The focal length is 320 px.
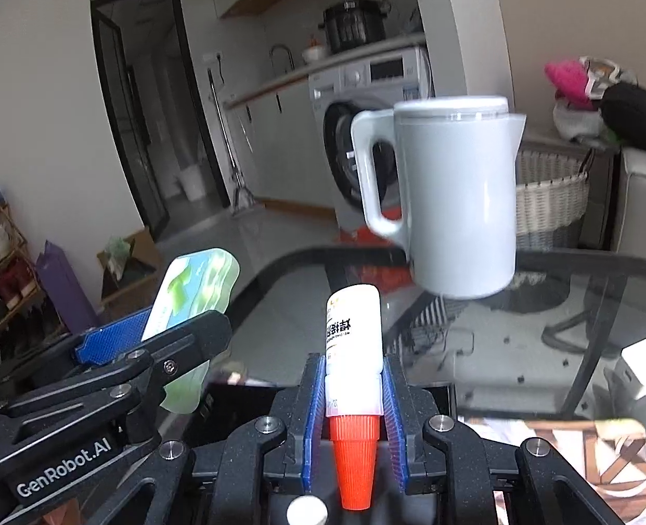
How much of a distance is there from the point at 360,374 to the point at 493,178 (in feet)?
0.898

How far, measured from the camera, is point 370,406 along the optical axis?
0.099 metres

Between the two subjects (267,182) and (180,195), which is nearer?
(267,182)

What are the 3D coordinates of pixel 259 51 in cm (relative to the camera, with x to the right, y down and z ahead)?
(-56.3, -176.3, 220.5)

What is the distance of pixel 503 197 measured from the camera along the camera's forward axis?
299 millimetres

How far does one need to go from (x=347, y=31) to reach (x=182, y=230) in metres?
1.876

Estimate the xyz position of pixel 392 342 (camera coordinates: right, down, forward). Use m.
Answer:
(0.072, 0.083, 0.320)

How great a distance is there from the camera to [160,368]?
0.099 meters

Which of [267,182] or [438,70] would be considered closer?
[438,70]

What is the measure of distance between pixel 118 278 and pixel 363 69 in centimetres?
134.5

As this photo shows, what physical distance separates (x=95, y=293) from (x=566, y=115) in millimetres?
2248

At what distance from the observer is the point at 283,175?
6.731 ft

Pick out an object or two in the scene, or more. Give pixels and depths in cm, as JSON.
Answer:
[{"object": "orange cap", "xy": [354, 458], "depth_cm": 9.1}]

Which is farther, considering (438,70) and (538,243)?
(438,70)

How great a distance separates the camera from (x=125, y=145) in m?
2.046

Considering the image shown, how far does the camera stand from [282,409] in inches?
3.46

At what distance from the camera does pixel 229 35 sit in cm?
201.7

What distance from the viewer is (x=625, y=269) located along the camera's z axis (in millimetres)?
299
